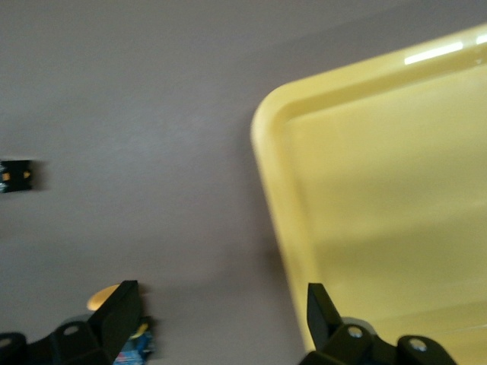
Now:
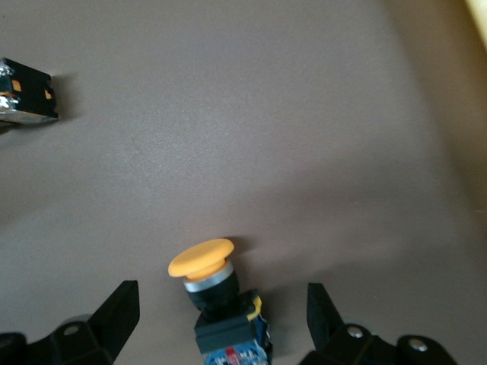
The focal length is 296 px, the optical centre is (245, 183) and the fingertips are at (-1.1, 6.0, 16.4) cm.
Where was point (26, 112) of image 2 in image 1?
[9, 191]
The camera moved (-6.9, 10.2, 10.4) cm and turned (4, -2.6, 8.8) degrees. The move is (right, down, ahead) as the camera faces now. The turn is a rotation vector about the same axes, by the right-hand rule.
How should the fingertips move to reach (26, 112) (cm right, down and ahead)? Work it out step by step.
Match in image 1: (9, 191)
Lens distortion: small
Corrected for the turn = (9, 191) rotated by (-4, 2.6, -8.8) degrees = (34, 245)
Parallax in y = 245 − 112 = 133 px
Pixels from centre = 245 − 183 = 62 px
Depth = (focal length × move down − pixels from centre × move ahead) / parallax = (296 × 10.2 − 62 × 10.4) / 133 = (3019.2 − 644.8) / 133 = 2374.4 / 133 = 17.9 cm
Right of the camera ≈ -13.5 cm
Down from the camera ≈ -4.4 cm
From the fingertips = (right, down, depth) − fingertips = (-13.5, -4.4, 17.9) − (-1.1, 6.0, 16.4) = (-12.4, -10.4, 1.5) cm
Would closing now pinch that exact spot? no
